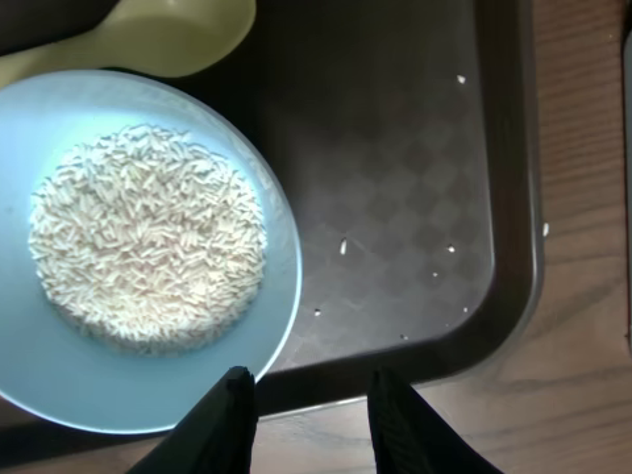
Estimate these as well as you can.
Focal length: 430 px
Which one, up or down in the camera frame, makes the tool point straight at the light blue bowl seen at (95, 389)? down
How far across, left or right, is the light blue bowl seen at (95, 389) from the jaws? left: 7.9 cm
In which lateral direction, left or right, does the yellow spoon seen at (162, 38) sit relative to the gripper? left
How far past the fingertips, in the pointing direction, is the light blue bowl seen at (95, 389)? 4.8 cm
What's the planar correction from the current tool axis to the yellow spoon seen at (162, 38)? left: 5.0 cm, then up: 6.9 cm
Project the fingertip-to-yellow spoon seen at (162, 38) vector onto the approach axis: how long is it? 9.4 cm
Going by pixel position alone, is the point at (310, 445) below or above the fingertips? below
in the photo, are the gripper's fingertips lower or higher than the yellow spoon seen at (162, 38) lower
